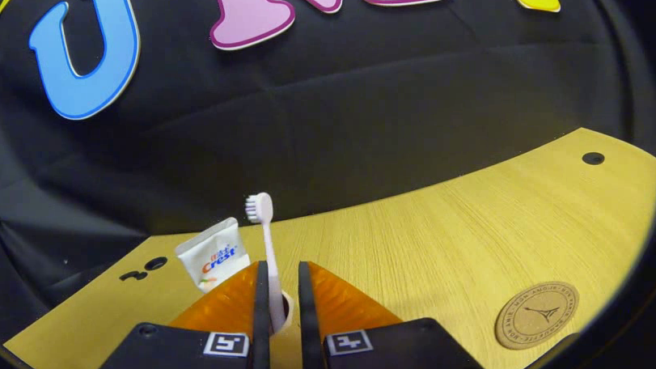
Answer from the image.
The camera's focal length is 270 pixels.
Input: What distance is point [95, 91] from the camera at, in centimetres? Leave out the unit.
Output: 27.2
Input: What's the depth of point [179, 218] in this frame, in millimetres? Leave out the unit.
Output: 464
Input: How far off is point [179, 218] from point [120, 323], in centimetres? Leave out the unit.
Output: 29.0
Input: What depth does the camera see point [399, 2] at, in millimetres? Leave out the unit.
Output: 261
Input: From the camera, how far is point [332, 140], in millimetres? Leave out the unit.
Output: 378
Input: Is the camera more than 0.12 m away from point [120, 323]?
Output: yes
